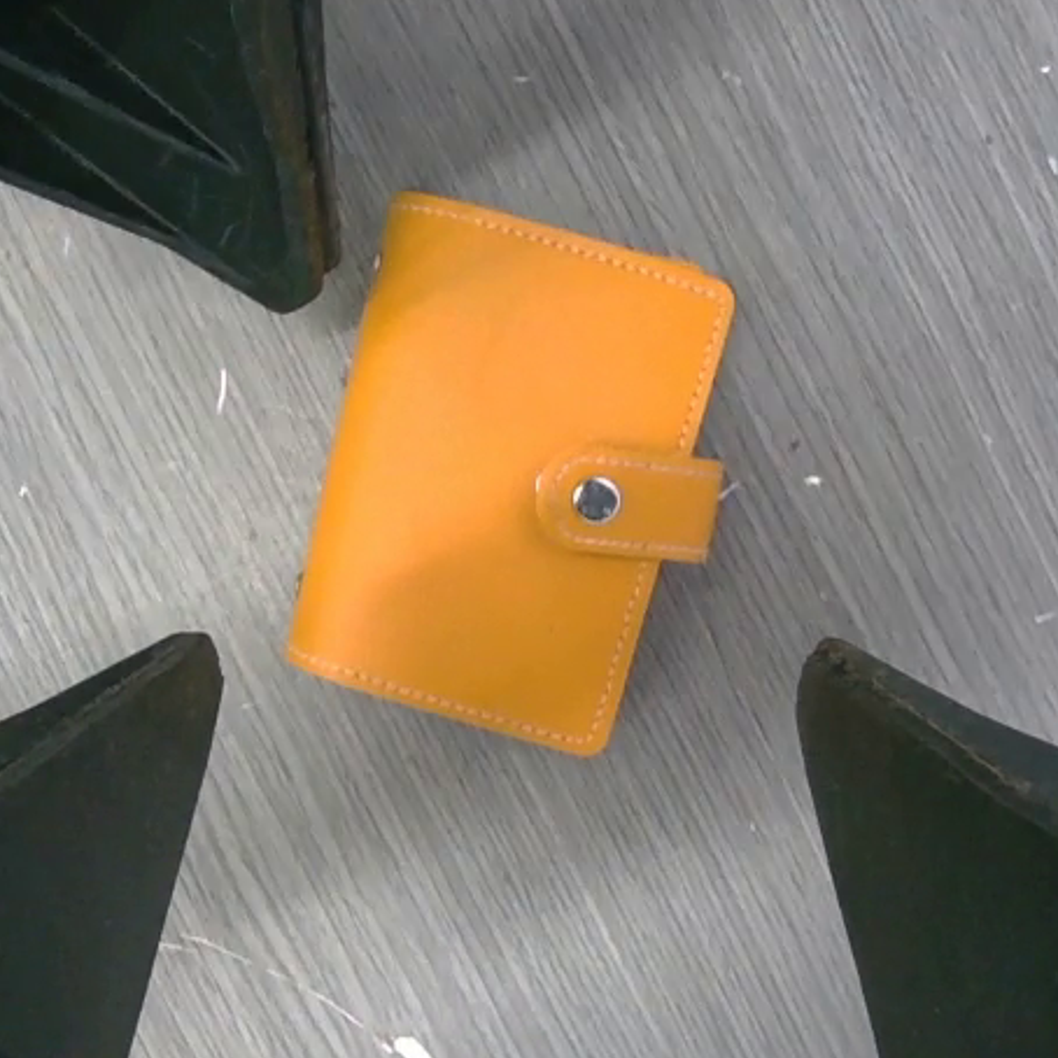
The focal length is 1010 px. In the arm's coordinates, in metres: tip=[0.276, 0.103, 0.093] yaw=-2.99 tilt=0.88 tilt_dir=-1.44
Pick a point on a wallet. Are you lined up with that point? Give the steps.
Wallet: at (520, 490)
Where the gripper would land if lowered straight down: (494, 629)
Gap right in the image ≈ 0.005 m
Gap up in the image ≈ 0.029 m
Image right, in the arm's axes = (cos(yaw), sin(yaw)) = (cos(-2.99), sin(-2.99)) = (-0.989, -0.151)
Image up, in the arm's axes = (-sin(yaw), cos(yaw)) = (0.151, -0.989)
Move = gap right * image right + gap up * image up = 0.005 * (-0.989, -0.151) + 0.029 * (0.151, -0.989) = (-0.001, -0.029) m
New position = tip + move = (0.276, 0.103) + (-0.001, -0.029) = (0.275, 0.074) m
Distance to move = sqrt((-0.001)^2 + (-0.029)^2) = 0.029 m
Lined up (within 0.02 m)? 0.029 >= 0.02, so no
